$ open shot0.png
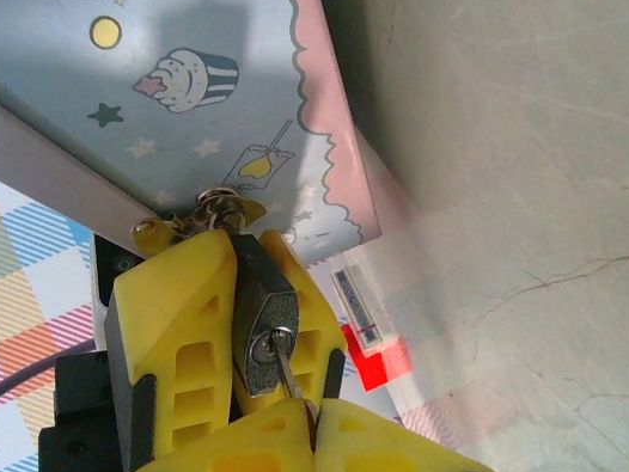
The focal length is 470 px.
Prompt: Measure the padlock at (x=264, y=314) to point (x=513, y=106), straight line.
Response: 7.0 cm

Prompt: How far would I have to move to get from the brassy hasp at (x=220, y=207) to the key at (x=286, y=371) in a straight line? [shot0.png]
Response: 5.4 cm

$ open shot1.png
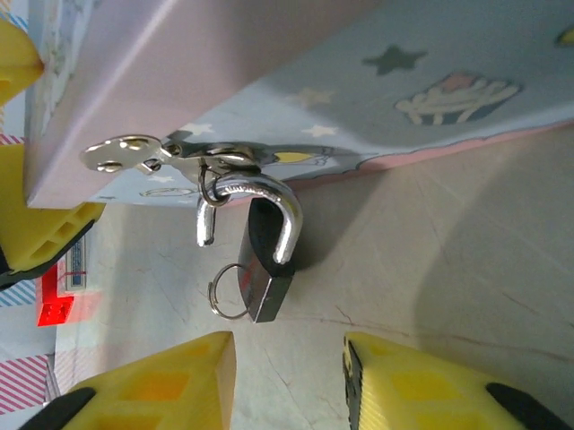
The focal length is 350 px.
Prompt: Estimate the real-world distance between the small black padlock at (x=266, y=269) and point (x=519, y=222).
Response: 6.5 cm

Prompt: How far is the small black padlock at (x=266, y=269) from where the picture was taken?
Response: 10.5 cm

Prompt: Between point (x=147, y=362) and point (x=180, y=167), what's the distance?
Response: 4.4 cm

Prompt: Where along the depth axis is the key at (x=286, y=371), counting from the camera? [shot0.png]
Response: 11.4 cm

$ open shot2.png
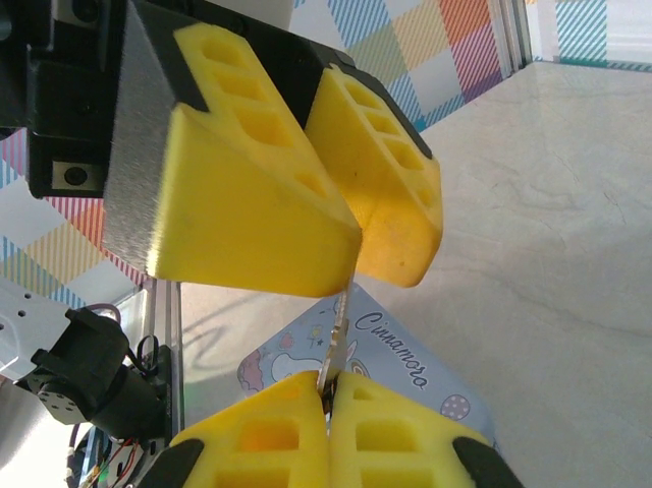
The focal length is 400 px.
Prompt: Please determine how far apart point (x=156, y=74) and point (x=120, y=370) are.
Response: 41.8 cm

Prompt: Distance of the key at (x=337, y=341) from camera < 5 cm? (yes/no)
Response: no

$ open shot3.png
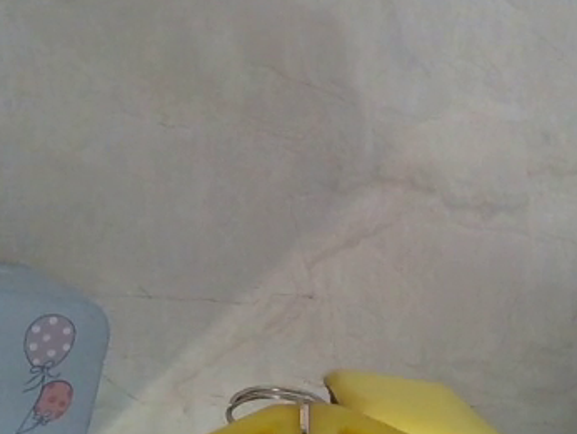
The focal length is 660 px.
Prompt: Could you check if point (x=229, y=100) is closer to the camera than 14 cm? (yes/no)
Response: no

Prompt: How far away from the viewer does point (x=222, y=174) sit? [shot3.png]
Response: 32.4 cm

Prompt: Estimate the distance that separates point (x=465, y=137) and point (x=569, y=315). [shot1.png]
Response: 3.9 cm

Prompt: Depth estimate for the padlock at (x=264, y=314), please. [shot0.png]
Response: 11.1 cm

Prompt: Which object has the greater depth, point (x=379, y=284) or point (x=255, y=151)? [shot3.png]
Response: point (x=379, y=284)

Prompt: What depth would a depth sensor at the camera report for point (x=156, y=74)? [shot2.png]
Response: 7.0 cm

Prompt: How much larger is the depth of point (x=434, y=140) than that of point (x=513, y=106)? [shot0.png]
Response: 4.4 cm

